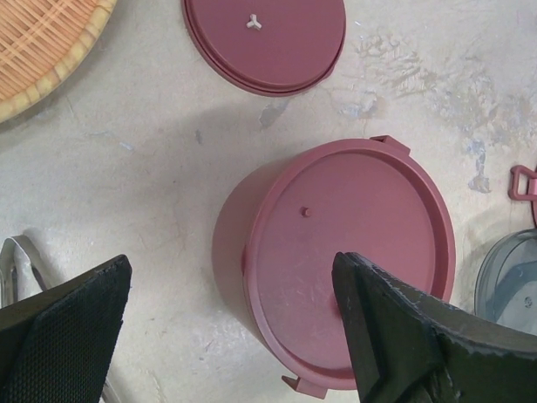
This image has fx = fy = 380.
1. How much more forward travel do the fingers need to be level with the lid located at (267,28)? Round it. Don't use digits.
twenty-two centimetres
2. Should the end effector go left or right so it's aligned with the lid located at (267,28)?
right
